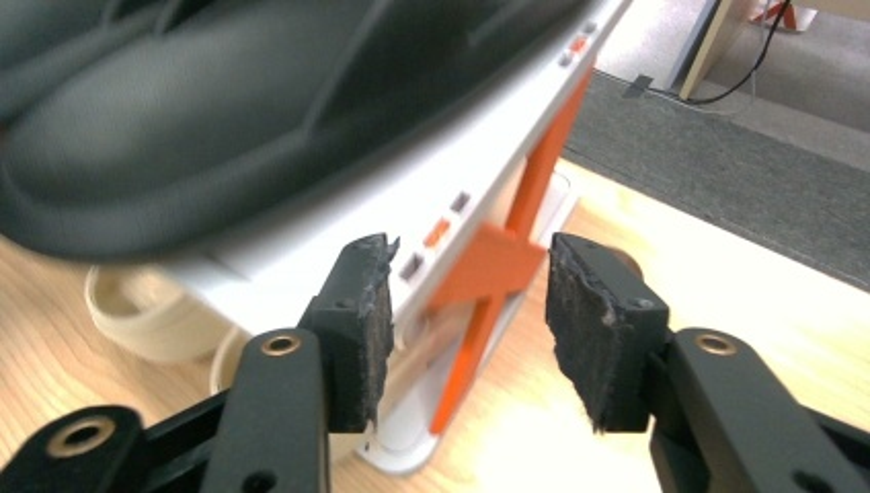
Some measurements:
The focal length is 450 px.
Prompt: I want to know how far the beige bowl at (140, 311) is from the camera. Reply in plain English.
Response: Measured from the camera, the beige bowl at (140, 311) is 10.9 in away.

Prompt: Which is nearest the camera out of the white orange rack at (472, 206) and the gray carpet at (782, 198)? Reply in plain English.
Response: Comparing the white orange rack at (472, 206) with the gray carpet at (782, 198), the nearer to the camera is the white orange rack.

